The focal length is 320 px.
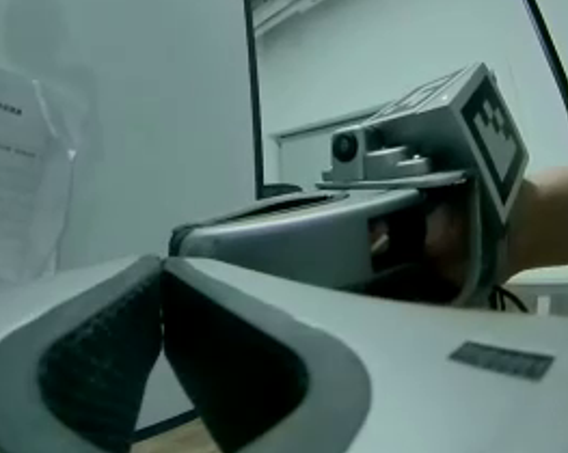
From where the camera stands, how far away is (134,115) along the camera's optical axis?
346 mm

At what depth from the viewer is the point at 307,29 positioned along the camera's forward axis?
9.818 feet

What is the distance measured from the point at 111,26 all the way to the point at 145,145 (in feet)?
0.525

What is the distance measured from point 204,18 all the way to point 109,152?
11.11 inches

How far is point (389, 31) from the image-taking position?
2.501 m

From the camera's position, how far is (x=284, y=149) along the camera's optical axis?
3458 millimetres

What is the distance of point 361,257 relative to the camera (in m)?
0.154

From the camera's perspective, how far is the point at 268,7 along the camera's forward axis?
2.691 metres

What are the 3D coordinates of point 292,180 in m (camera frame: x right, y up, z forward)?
(0.094, 0.454, 3.402)

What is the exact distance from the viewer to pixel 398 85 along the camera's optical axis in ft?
8.405

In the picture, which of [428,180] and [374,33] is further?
[374,33]

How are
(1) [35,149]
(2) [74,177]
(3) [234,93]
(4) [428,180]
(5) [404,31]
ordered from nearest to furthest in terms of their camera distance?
(4) [428,180], (1) [35,149], (2) [74,177], (3) [234,93], (5) [404,31]

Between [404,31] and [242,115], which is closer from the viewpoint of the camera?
[242,115]

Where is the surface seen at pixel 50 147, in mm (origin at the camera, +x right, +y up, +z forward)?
(-229, 65, 266)

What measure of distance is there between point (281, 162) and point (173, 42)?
312.4 cm

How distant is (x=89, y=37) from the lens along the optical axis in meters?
0.281

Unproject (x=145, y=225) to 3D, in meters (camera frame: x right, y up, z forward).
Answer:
(-0.160, -0.006, 0.376)

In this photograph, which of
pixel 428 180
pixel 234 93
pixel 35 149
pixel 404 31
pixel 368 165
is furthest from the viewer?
pixel 404 31

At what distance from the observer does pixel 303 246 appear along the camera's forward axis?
5.52 inches

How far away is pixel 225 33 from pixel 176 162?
0.253 meters

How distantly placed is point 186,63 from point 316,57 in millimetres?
2957

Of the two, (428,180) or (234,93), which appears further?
(234,93)

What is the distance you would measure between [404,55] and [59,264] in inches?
112.26
